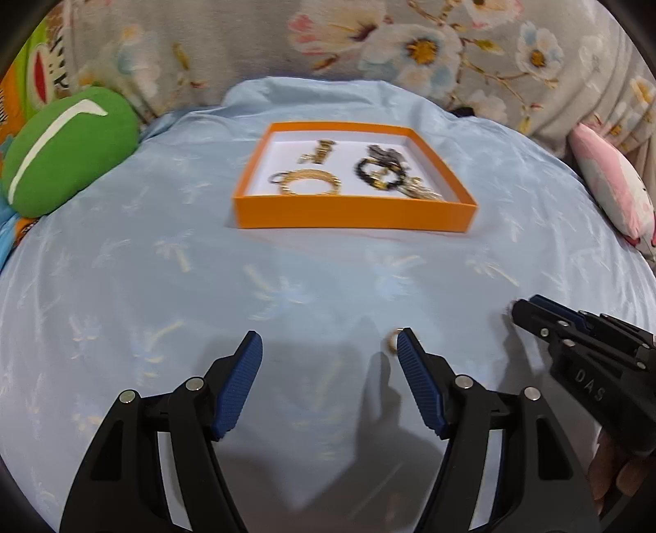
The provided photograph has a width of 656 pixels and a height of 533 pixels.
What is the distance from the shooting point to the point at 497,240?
0.680ft

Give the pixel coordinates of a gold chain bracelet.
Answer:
(308, 187)

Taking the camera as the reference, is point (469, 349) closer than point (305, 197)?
Yes

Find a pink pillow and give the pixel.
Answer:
(611, 184)

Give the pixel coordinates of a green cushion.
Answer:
[66,151]

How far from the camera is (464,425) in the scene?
0.170ft

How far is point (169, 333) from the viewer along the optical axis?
13.2 centimetres

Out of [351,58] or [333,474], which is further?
[351,58]

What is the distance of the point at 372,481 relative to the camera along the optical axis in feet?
0.278

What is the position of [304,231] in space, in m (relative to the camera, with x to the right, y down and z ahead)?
(-0.019, -0.028, 0.200)

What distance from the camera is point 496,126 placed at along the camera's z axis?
427mm

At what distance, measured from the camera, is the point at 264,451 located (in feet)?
0.307

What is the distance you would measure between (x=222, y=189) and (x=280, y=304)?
162 millimetres

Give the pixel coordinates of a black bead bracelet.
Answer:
(379,174)

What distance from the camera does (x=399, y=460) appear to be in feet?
0.302

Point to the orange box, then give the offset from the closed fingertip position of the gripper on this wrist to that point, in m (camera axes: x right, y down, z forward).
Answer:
(352,213), offset (0.019, -0.076, 0.063)

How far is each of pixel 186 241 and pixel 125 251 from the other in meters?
0.069

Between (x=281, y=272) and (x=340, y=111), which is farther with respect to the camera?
(x=340, y=111)

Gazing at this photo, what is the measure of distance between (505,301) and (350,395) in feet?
0.451

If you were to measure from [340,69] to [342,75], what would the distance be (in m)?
0.013

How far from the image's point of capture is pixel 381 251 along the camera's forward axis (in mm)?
188

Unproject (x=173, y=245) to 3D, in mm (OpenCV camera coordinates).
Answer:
(-131, -18, 184)
